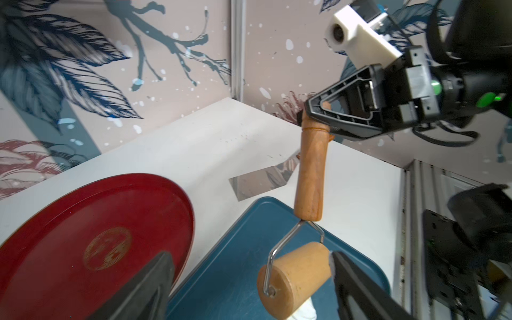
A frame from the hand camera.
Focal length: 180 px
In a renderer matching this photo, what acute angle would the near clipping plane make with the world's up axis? 41°
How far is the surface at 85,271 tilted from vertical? 89°
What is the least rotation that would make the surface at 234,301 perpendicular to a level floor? 89°
